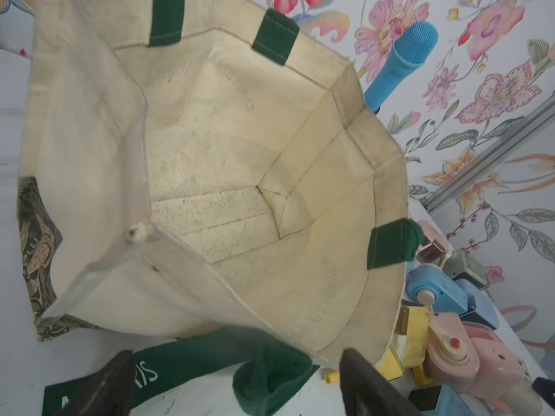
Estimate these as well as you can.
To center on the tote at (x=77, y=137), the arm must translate left.
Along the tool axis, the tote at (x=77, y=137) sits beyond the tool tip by 8.3 centimeters.
